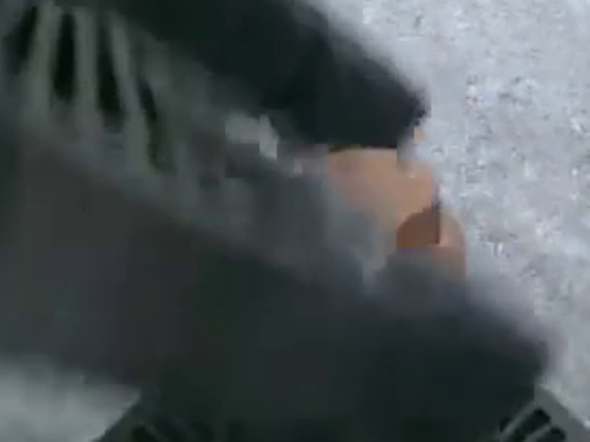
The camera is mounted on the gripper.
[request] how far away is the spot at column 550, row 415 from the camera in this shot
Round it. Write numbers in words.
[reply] Eleven centimetres.
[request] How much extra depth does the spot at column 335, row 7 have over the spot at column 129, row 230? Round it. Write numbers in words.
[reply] Twenty-eight centimetres.
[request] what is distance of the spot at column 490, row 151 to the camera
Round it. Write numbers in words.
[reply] Thirty-one centimetres.
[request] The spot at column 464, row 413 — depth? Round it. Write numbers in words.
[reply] Ten centimetres.
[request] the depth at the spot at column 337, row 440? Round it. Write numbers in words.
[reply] Twelve centimetres.
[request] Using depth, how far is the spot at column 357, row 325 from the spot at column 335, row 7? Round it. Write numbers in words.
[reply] Twenty-eight centimetres.
